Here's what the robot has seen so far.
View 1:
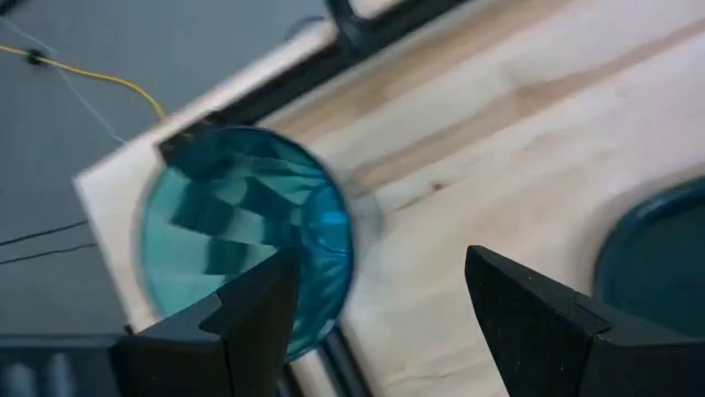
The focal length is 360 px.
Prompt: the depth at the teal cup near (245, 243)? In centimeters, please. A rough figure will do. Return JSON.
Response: {"result_cm": 29}

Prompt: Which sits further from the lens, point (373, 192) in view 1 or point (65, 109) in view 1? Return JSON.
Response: {"result": "point (65, 109) in view 1"}

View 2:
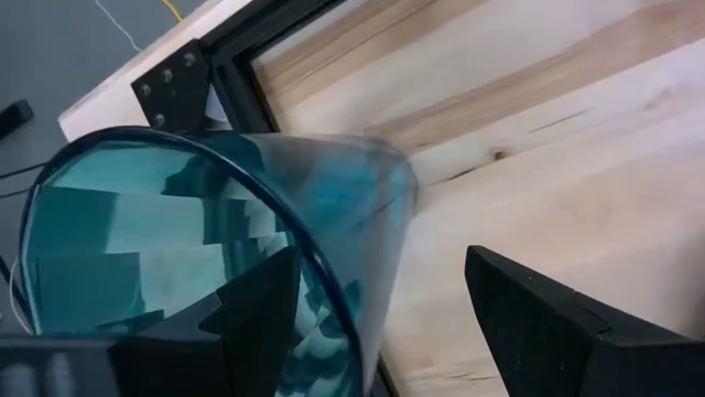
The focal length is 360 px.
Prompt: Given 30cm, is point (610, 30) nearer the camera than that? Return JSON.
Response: {"result": true}

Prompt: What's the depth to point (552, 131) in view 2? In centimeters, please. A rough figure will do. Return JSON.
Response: {"result_cm": 18}

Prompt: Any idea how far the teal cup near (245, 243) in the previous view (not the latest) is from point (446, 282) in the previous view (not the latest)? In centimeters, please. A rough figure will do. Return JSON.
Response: {"result_cm": 16}

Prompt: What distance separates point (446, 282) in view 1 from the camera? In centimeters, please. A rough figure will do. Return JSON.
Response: {"result_cm": 27}

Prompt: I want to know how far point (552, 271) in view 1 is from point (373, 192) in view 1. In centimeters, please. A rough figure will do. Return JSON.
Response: {"result_cm": 14}

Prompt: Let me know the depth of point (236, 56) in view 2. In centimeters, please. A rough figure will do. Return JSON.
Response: {"result_cm": 21}

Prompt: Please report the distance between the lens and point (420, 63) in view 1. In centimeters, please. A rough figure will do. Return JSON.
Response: {"result_cm": 27}

